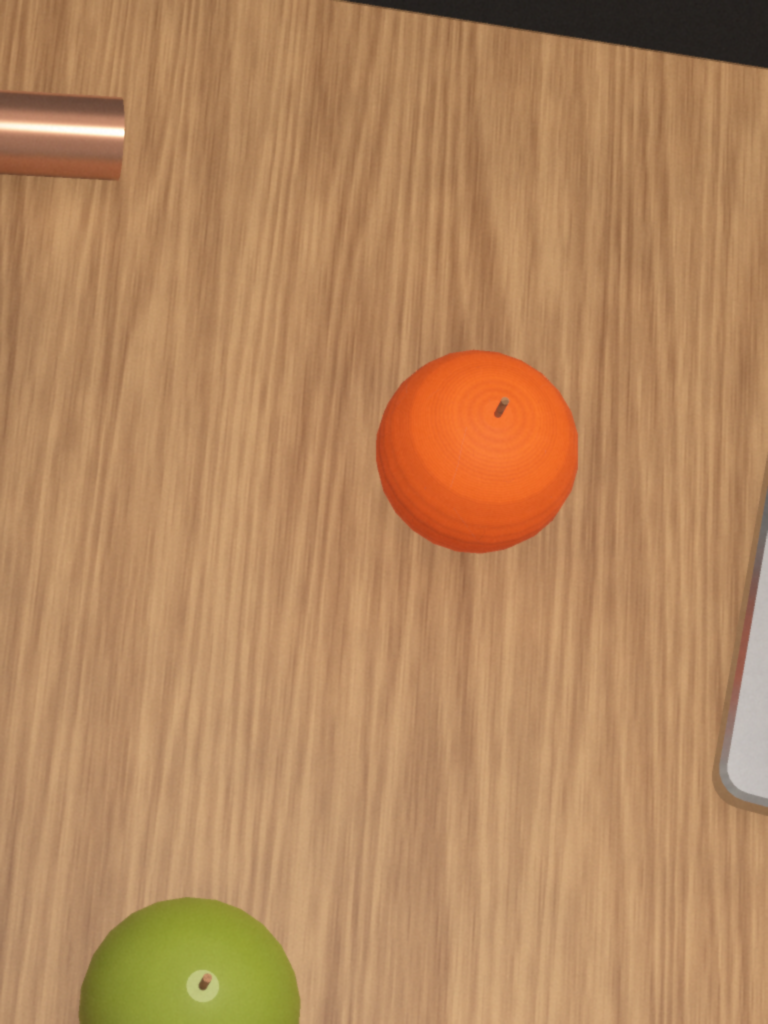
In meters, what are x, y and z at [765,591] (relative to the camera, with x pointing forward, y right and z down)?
(0.920, 0.122, 0.025)

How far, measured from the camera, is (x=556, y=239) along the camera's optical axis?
96.8 cm

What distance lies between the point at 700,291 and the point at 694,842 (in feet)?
0.63

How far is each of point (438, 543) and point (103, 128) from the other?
17.2 cm

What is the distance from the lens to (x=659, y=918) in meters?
0.89

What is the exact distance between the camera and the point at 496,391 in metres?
0.88

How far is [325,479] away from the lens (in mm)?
919

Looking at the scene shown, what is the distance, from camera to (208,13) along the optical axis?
3.199ft

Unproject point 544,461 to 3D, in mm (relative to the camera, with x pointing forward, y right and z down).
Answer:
(877, 49, -15)

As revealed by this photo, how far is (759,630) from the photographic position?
915 millimetres

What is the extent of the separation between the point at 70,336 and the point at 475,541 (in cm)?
14.8

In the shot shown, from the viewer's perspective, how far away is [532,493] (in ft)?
2.88

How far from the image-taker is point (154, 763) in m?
0.87

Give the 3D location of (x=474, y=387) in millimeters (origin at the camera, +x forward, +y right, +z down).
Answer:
(877, 27, -38)

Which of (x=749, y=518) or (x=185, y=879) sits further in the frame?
(x=749, y=518)

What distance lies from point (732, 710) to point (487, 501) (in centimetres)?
10.6

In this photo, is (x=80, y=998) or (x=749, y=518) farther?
(x=749, y=518)

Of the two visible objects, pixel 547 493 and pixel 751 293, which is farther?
pixel 751 293

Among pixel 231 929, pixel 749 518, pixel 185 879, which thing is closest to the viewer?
pixel 231 929

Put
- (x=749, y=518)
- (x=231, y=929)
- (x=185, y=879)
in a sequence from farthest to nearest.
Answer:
1. (x=749, y=518)
2. (x=185, y=879)
3. (x=231, y=929)

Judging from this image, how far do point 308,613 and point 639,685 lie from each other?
108mm

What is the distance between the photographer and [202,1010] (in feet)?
2.59
